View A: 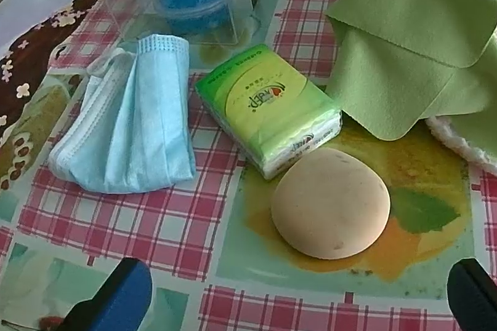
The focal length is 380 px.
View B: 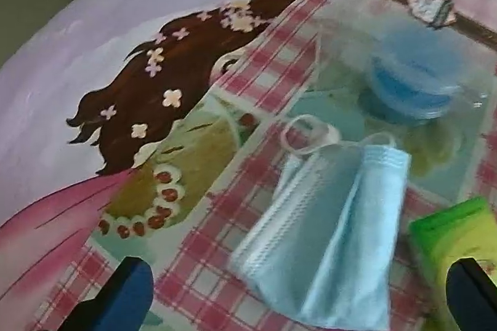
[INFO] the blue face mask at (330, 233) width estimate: 2.6 inches
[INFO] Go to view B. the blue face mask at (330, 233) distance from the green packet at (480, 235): 3.0 inches
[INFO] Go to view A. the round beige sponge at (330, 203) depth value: 6.1 inches
